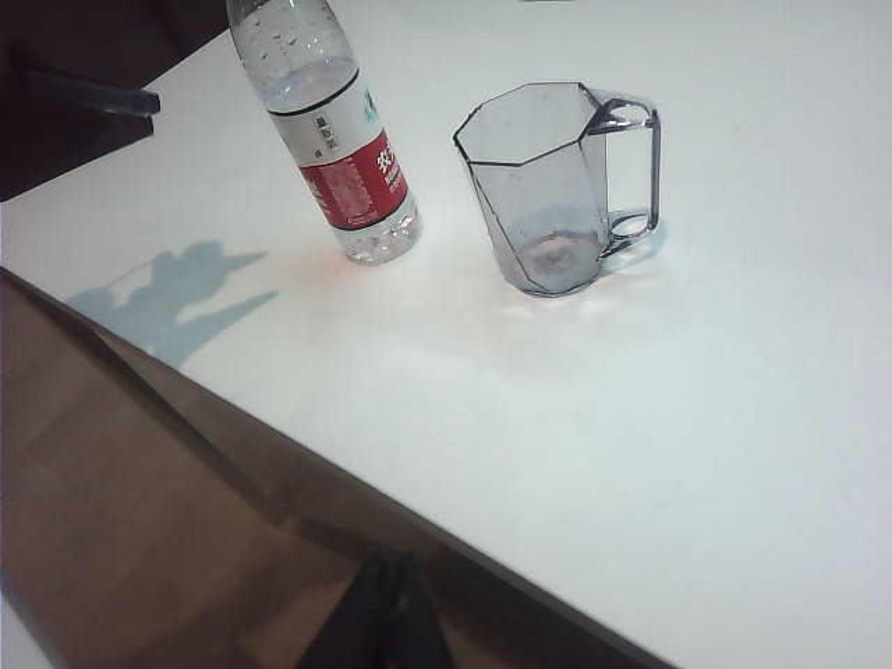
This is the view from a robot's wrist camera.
The bottle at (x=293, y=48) lies roughly 33 cm from the fingertips.
Seen from the wrist camera, the mug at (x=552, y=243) is offset from the fingertips by 6 cm right.
